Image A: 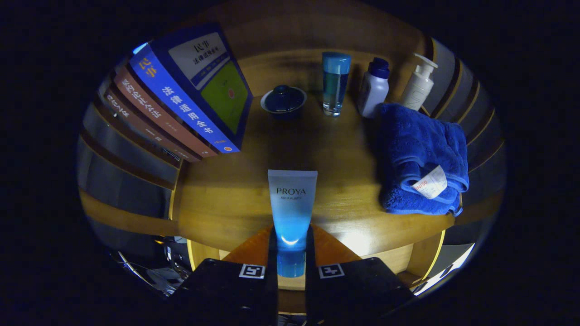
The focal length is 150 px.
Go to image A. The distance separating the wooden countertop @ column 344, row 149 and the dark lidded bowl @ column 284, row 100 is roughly 0.129 metres.
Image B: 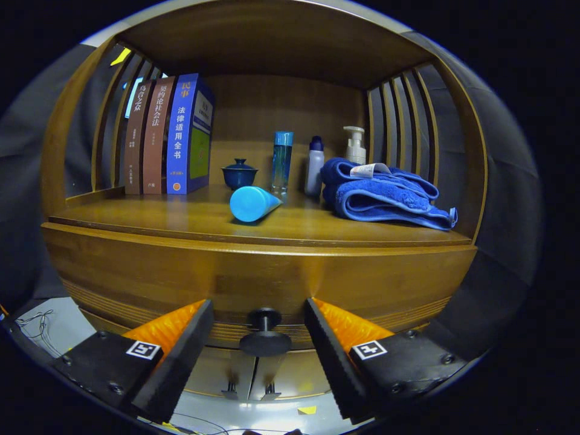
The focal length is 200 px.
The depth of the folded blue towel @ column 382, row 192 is 0.210 metres.
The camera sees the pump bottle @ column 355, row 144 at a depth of 0.395 metres.
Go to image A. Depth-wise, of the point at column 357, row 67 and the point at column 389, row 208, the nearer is the point at column 389, row 208.
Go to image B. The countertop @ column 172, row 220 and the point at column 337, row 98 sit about 0.530 metres from each other.
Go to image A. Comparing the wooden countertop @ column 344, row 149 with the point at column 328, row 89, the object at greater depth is the wooden countertop @ column 344, row 149.
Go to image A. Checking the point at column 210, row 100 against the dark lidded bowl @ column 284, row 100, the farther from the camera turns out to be the dark lidded bowl @ column 284, row 100.
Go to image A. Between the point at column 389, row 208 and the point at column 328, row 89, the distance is 0.202 metres.
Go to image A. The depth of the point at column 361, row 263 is 0.061 metres.
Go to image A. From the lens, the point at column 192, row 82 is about 0.111 metres away.
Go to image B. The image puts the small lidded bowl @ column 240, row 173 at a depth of 0.353 metres.
